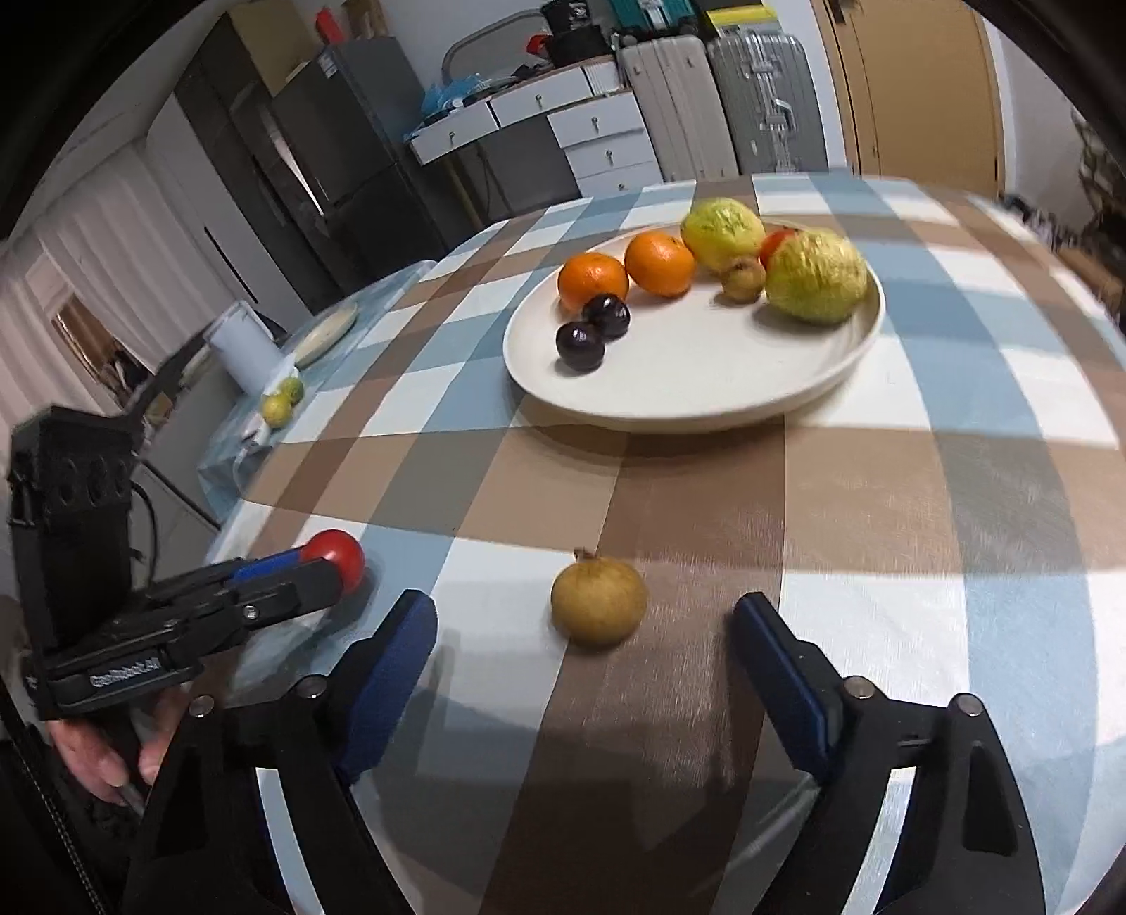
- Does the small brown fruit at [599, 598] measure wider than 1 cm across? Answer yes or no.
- Yes
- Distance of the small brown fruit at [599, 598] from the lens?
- Depth: 12.2 cm.
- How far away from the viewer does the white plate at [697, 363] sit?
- The white plate at [697, 363] sits about 19.9 cm away.
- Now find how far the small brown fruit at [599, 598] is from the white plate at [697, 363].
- It comes to 13.0 cm.
